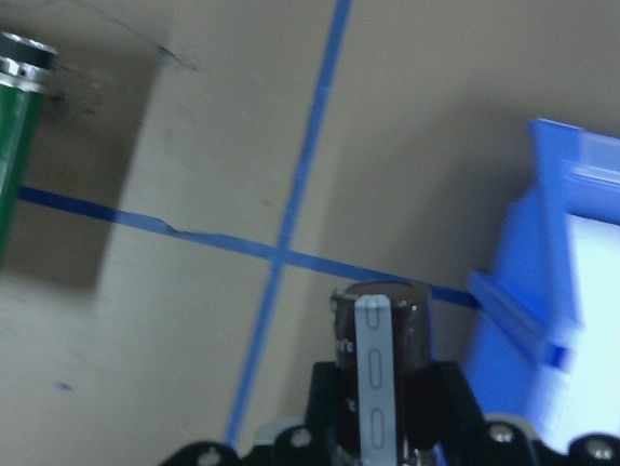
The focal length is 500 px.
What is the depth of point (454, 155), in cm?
33.7
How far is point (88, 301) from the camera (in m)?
0.34
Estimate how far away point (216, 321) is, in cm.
34.7
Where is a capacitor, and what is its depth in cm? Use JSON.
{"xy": [380, 317], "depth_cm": 13.7}
